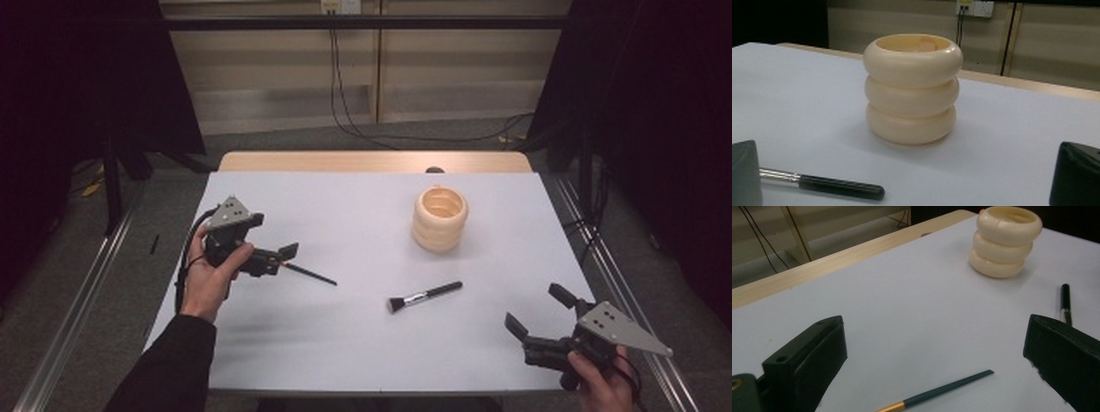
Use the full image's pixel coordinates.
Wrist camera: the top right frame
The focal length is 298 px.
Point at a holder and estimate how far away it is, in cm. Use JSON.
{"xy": [913, 90], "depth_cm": 28.6}
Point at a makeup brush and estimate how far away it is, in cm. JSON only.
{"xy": [828, 186], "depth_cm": 25.2}
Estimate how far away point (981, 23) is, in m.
1.45
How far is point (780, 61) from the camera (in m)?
0.58
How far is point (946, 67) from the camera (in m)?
0.28
